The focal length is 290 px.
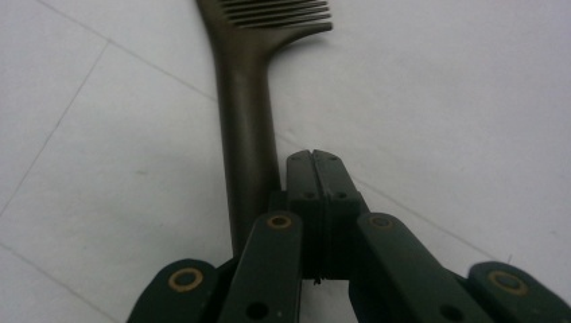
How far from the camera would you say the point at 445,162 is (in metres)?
0.110

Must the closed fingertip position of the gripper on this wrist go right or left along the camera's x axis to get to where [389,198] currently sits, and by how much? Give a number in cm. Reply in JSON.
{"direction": "right", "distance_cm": 3.1}

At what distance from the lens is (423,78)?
11.2 centimetres

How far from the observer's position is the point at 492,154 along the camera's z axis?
10.9 centimetres

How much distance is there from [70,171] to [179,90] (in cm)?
5.5

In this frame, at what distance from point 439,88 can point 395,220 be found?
0.066 m

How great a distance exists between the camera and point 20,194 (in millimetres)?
117

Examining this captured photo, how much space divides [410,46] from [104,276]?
0.149 meters

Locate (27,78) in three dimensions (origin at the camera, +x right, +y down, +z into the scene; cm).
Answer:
(-10.6, -3.4, 12.0)

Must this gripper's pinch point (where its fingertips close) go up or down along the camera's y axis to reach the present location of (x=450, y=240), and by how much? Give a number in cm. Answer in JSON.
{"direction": "down", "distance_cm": 2.3}

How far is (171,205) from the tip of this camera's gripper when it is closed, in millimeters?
54

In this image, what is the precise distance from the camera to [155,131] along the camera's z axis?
0.116m

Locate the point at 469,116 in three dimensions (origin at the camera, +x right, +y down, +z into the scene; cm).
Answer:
(7.0, -1.7, 11.0)

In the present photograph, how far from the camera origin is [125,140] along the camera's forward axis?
0.382 ft

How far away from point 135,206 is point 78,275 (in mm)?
35

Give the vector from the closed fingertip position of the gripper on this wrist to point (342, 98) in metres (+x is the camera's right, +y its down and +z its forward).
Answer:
(0.013, -0.031, 0.001)

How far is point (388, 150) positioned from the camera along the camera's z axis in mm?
111

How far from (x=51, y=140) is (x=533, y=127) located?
18.9 centimetres

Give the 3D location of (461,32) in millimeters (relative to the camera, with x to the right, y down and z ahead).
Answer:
(68, -50, 112)

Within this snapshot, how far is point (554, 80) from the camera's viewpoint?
11.0cm

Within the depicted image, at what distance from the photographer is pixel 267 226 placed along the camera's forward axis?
0.220 ft

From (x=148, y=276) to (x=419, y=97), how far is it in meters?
0.125
